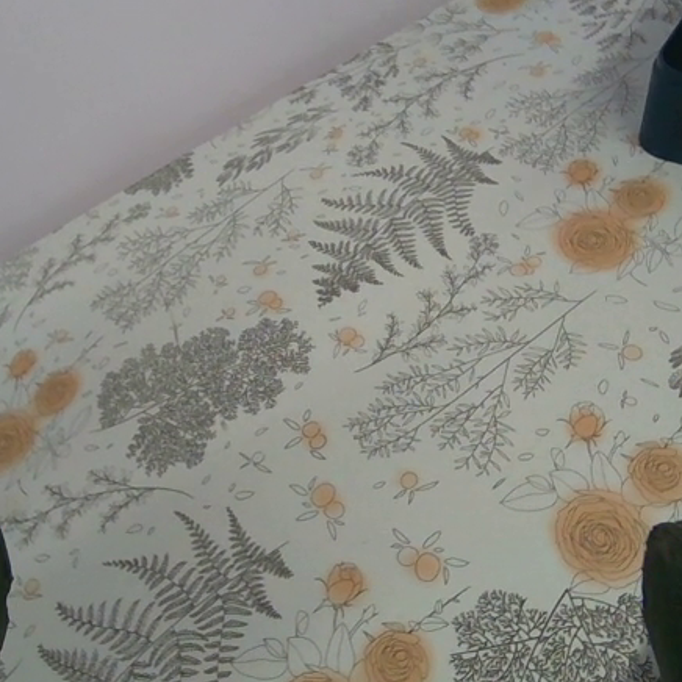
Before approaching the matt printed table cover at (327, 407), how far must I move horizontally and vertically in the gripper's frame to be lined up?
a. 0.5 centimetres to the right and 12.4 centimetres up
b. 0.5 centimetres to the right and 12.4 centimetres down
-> b
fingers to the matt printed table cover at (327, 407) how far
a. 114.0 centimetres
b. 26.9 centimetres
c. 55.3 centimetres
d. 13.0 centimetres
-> b
